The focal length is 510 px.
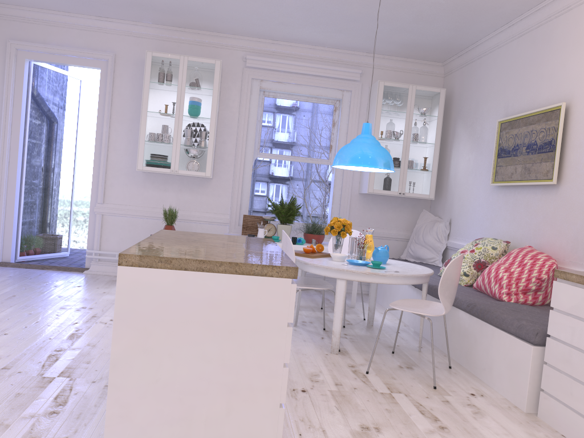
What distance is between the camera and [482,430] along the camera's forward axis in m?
2.61

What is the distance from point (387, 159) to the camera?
169 inches

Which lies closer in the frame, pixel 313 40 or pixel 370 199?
pixel 313 40

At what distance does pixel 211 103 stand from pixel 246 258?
3931 mm

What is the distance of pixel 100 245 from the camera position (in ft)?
19.5

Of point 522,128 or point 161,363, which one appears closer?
point 161,363

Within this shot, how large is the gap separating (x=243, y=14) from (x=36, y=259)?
395cm

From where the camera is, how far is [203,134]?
18.4 ft

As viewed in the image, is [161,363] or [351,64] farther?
[351,64]

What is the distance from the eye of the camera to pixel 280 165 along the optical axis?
373 inches

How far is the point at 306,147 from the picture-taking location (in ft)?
20.7

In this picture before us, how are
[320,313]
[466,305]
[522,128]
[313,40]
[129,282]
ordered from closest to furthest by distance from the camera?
[129,282] < [466,305] < [522,128] < [320,313] < [313,40]

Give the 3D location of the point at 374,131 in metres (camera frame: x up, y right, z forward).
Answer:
(1.01, 0.96, 5.86)

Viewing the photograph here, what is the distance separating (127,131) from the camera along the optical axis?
5.90 meters

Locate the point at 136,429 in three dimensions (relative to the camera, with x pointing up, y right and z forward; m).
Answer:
(-0.77, -0.57, 1.85)

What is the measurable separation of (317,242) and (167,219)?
1.64 m

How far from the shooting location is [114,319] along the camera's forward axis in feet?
5.98

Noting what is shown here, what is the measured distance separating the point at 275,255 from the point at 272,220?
11.5ft

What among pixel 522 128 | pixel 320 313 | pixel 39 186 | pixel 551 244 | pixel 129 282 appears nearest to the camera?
pixel 129 282

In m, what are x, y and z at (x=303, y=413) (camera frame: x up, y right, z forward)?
(-1.00, 0.06, 2.60)

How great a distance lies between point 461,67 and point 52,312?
16.3ft

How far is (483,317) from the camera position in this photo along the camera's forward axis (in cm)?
343

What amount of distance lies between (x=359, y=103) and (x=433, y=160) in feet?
3.75
